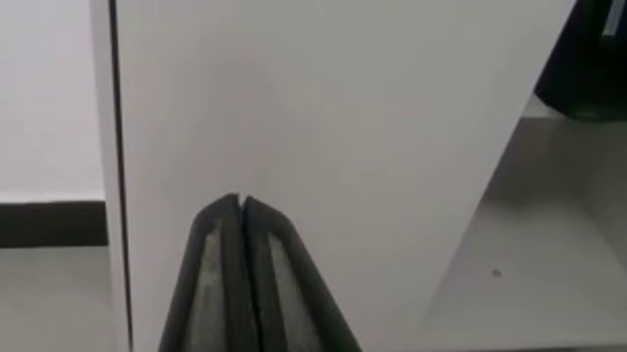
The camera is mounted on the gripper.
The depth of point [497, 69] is 38.4 cm.
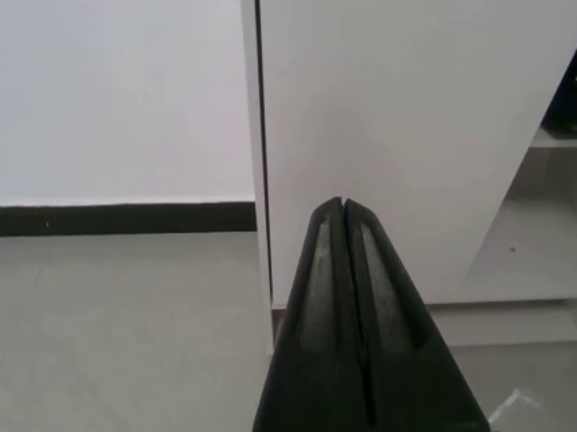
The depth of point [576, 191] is 62.5 cm.
